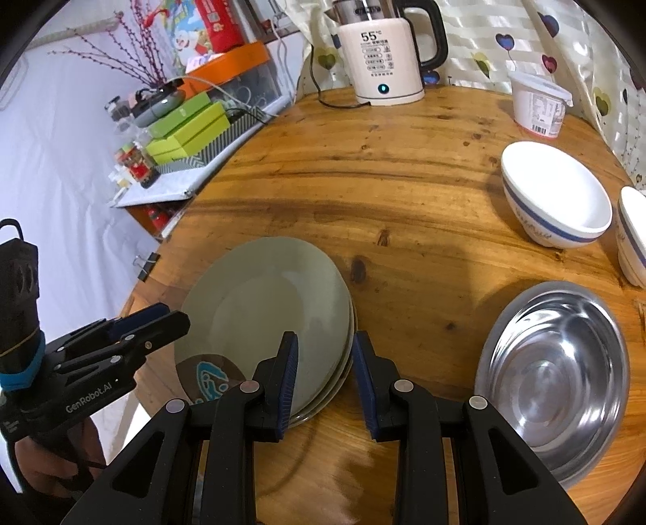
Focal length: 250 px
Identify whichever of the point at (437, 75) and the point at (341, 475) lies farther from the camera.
The point at (437, 75)
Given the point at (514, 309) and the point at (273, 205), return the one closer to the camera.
The point at (514, 309)
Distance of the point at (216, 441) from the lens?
0.051 m
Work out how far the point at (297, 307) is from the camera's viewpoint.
0.173 m
